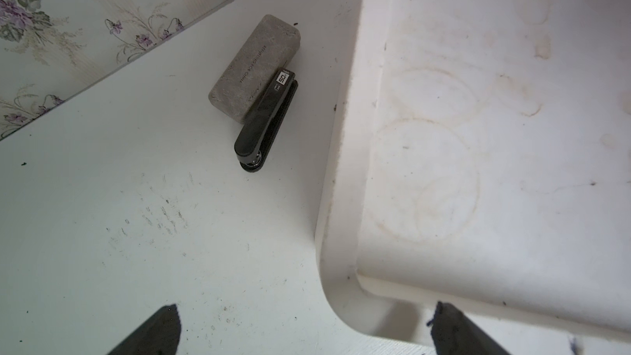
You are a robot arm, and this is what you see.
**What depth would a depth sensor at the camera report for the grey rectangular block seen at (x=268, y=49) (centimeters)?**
approximately 39.6 centimetres

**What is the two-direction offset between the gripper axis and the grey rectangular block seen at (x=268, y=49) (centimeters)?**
left: 5.8 centimetres and up: 6.2 centimetres

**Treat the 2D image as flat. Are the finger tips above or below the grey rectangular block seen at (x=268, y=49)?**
below

